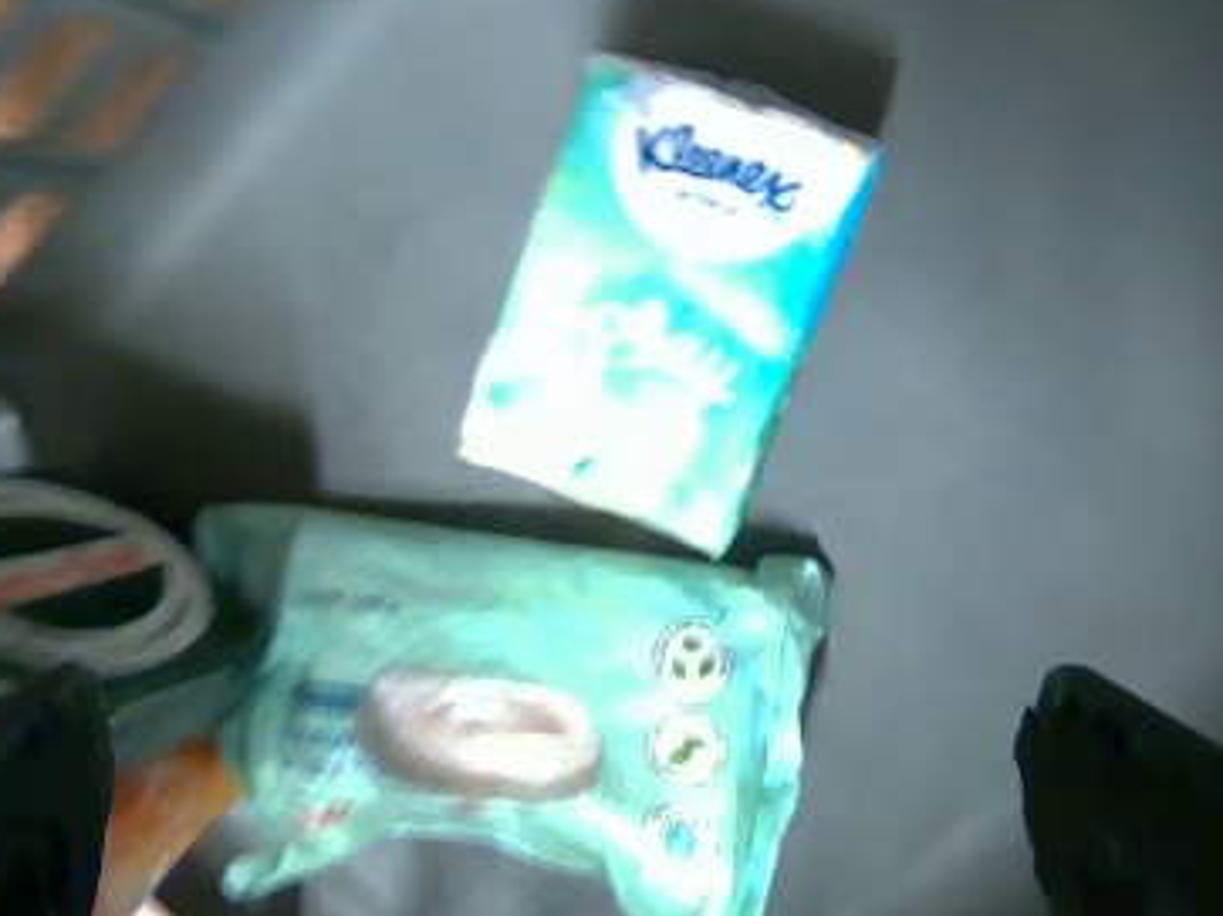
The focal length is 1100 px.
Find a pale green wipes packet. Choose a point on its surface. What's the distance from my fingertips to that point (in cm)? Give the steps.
Where the fingertips would meet: at (545, 733), depth ≈ 9.5 cm
Pale green wipes packet: at (528, 697), depth ≈ 20.3 cm
Forward = object depth - fingertip depth = 20.3 - 9.5 = 10.8 cm
Right of the fingertips ≈ -0.4 cm
Down from the fingertips ≈ 3.2 cm
Distance = √(forward² + right² + down²) = √(10.8² + (-0.4)² + 3.2²) = 11.3 cm
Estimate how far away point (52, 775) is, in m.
0.085
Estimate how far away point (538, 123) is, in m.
0.215
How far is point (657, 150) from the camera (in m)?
0.183
